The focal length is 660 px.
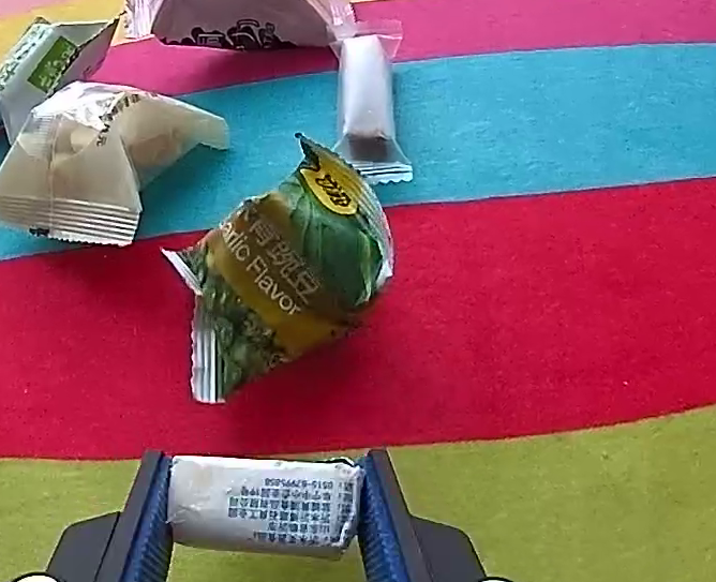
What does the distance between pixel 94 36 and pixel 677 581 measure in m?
0.233

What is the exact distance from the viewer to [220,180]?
7.78 inches

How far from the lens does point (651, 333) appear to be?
15.4 cm

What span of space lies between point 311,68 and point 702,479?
0.178 metres

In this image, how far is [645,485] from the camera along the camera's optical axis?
13.4cm

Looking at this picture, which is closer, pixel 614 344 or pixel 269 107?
pixel 614 344

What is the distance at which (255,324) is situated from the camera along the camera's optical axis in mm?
144

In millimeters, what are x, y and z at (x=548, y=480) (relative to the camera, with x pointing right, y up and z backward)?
(43, -41, -138)

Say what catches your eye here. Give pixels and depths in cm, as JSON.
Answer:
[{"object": "small white packet", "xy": [267, 505], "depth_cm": 10.8}, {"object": "green-and-white packet", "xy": [38, 72], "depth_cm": 20.0}, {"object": "pale pillow packet", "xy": [90, 162], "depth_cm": 16.9}, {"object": "pink-wrapped snack", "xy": [235, 14], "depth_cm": 21.9}, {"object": "slim white stick", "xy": [366, 92], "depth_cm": 19.2}]

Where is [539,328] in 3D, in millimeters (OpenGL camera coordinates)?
(45, -9, -158)

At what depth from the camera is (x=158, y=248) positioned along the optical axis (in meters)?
0.186

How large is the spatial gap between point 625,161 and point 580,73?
0.139 feet

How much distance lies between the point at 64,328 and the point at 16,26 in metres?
0.189

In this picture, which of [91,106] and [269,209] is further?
[91,106]

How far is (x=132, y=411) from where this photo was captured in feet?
0.515

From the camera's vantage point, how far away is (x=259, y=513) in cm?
10.7

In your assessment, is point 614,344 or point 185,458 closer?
point 185,458

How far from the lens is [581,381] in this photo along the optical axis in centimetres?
15.0
